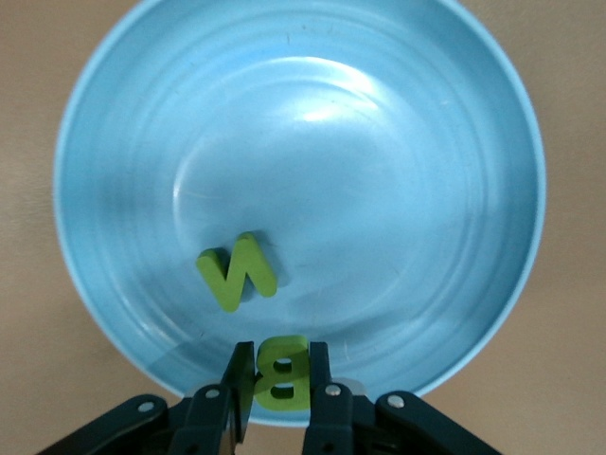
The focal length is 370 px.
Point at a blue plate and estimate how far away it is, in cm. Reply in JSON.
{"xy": [361, 133], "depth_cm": 15.9}
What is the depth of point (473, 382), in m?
0.20
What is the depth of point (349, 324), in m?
0.18
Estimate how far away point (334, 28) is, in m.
0.14
